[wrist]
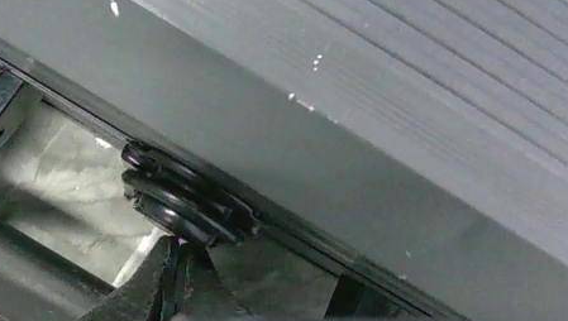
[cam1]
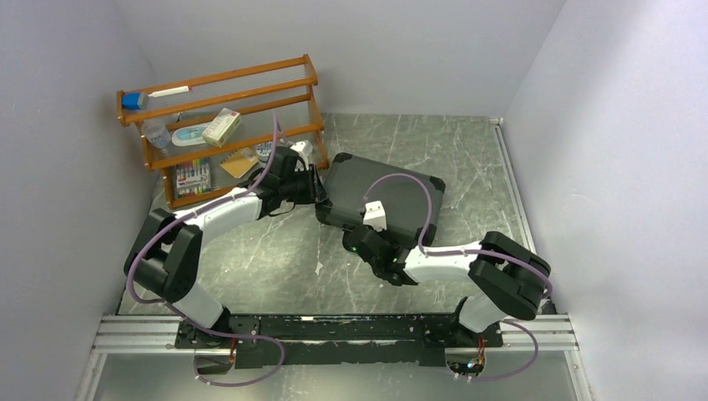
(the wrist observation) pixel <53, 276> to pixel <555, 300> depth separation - 4.7 cm
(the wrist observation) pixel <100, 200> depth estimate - 15.6 cm
